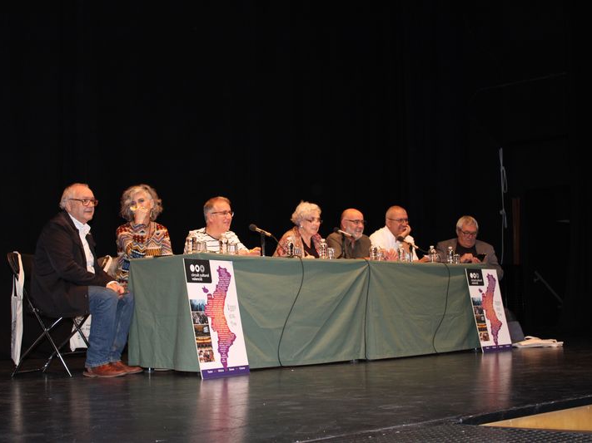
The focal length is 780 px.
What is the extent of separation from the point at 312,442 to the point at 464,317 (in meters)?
3.56

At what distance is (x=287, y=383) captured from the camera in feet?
11.8

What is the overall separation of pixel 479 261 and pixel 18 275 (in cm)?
345

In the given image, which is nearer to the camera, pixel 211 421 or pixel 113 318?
pixel 211 421

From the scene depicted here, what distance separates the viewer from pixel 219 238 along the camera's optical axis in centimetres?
502

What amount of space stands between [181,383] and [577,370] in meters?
2.04

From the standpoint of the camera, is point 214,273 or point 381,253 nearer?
point 214,273

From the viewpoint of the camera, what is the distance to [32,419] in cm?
264

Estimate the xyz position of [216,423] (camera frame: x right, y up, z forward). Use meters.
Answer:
(-0.26, -0.65, 2.50)

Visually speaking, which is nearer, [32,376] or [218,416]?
[218,416]

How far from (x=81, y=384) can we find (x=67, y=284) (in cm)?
67

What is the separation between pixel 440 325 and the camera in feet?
17.4

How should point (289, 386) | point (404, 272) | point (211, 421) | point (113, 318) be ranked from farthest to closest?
point (404, 272)
point (113, 318)
point (289, 386)
point (211, 421)

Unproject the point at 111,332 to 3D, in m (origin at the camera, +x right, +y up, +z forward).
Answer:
(-0.99, -0.59, 4.16)

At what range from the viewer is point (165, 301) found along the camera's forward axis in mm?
4104

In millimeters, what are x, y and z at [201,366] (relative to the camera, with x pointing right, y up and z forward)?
(-461, -704, 3780)

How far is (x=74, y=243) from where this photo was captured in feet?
13.9

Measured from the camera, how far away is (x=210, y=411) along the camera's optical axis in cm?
276

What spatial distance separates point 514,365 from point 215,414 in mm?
2276

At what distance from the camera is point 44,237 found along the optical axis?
4.20 meters

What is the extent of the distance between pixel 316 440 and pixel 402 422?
0.40 m

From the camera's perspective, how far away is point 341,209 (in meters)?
7.69

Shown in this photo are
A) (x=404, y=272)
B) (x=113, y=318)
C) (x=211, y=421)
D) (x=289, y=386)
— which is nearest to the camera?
(x=211, y=421)
